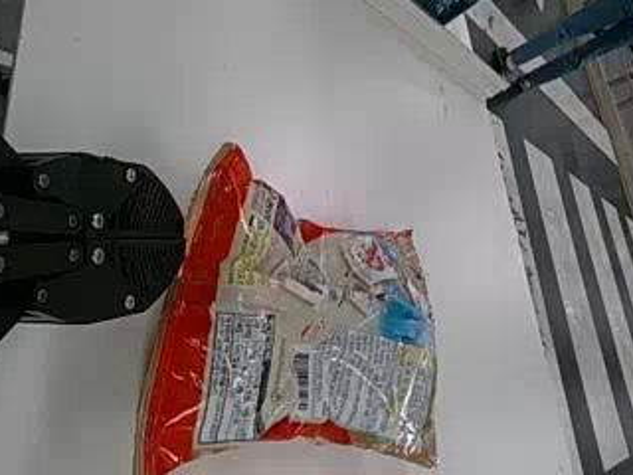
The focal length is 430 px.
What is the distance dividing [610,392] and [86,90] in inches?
143.05

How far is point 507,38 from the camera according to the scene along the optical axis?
145.53 inches

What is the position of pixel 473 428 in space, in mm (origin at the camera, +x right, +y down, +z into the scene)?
(147, 179, 401)

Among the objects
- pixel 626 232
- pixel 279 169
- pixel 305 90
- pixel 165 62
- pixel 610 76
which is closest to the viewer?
pixel 165 62

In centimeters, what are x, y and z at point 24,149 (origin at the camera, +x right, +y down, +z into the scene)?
(-14.5, -4.4, 21.1)

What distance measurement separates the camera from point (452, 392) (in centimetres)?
39.5

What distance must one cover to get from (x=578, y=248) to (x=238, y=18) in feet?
12.236

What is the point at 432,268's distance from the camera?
43.4 cm

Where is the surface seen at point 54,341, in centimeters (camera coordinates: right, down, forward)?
(-12.3, 4.9, 20.0)

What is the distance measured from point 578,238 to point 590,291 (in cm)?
45.3

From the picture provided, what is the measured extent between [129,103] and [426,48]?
430 millimetres

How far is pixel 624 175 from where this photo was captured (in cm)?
555.0

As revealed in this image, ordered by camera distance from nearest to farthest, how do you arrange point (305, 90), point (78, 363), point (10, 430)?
point (10, 430) → point (78, 363) → point (305, 90)

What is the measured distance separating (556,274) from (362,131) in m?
2.933

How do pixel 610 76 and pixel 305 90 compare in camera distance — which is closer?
pixel 305 90

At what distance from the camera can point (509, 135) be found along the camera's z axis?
3.010 m

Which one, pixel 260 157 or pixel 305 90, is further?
pixel 305 90

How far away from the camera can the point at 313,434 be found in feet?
0.778

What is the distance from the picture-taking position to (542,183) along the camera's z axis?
10.577ft

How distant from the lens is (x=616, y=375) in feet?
10.271

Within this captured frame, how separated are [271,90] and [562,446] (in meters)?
0.531

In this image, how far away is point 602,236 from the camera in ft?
13.045

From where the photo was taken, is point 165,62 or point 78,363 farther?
point 165,62
